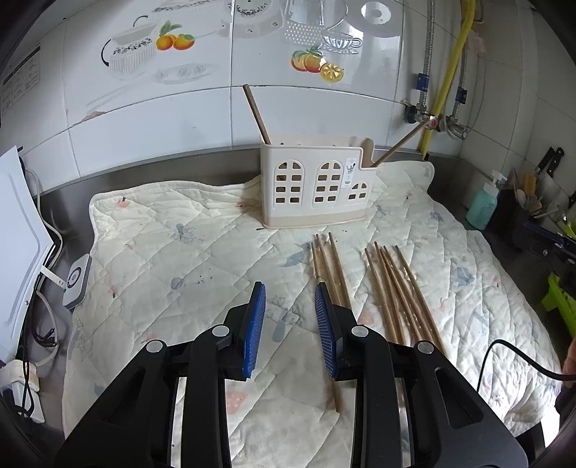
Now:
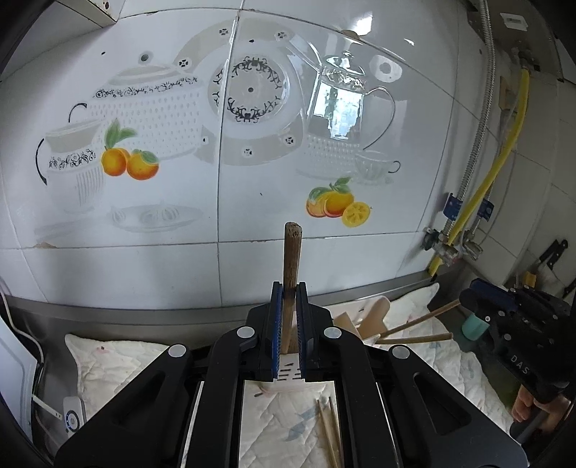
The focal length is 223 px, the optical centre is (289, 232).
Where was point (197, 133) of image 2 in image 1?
[218, 23]
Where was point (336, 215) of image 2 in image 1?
[315, 71]
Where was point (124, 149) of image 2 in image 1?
[172, 34]
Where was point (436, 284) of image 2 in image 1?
[430, 164]
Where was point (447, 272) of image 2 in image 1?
[439, 155]
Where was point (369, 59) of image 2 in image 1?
out of view
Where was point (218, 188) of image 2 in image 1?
[231, 51]
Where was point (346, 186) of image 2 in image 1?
[319, 51]
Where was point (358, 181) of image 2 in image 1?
[327, 49]
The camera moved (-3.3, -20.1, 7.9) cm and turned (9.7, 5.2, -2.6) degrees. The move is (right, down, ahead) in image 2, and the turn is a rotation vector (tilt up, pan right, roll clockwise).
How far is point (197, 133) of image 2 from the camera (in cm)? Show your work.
Match in image 1: (218, 23)
Lens distortion: too large to triangulate
Depth by eye ~ 17.7 cm
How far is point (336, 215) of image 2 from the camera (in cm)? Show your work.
Match in image 1: (315, 71)
Lens distortion: too large to triangulate
Depth by eye ~ 27.8 cm
